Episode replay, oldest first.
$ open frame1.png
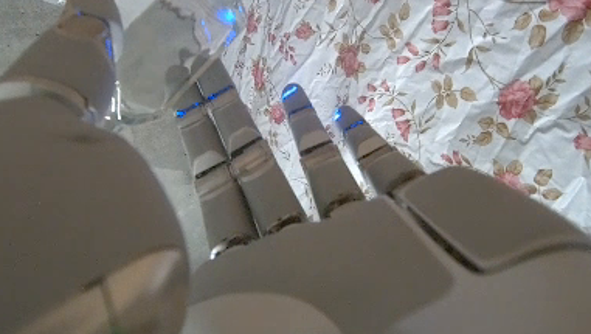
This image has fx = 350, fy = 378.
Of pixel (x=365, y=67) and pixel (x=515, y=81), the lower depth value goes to pixel (x=515, y=81).
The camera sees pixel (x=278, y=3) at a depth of 71.4 cm.
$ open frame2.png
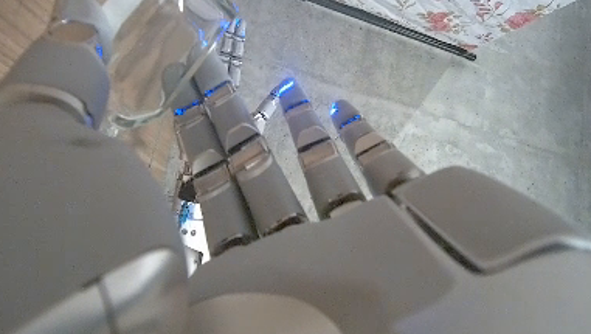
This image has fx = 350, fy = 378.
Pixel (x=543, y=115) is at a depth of 125.2 cm.
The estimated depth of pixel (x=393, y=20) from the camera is 102.2 cm.
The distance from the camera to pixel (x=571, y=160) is 126.8 cm.
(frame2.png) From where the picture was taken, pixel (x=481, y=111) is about 118.7 cm away.
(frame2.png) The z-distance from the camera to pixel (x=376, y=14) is 100.9 cm.
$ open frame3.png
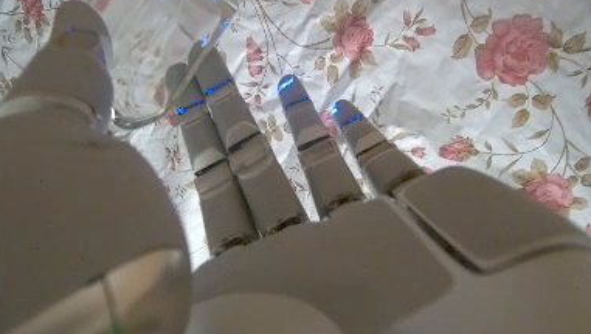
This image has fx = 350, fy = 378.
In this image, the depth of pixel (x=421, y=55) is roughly 46.9 cm.
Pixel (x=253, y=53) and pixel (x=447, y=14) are 27.3 cm apart.
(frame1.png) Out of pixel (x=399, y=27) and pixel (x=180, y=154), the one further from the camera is pixel (x=180, y=154).
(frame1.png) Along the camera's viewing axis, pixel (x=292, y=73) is 74.7 cm out.
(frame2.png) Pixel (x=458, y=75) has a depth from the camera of 116.7 cm.
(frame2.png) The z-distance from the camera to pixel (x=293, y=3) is 102.4 cm.
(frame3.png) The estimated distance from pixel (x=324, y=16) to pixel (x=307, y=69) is 7.2 cm.
